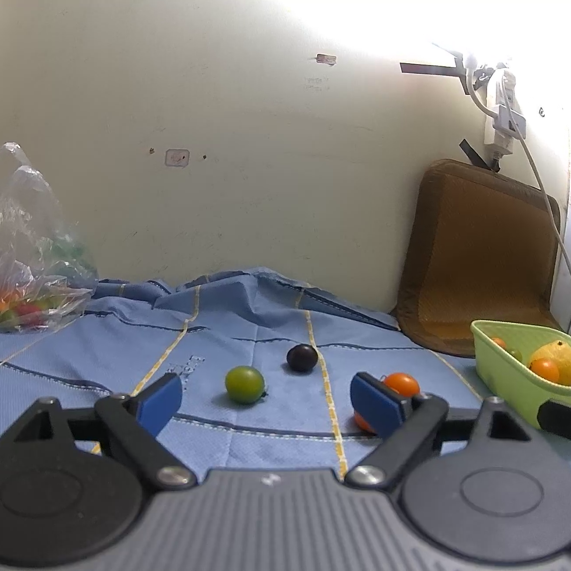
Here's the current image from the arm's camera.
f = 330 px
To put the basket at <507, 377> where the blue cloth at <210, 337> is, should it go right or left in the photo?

left

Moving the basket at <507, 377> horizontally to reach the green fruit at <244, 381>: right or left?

left

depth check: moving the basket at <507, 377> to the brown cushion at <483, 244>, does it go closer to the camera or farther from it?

farther

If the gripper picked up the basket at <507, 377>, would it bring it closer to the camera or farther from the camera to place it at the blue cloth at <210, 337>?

farther

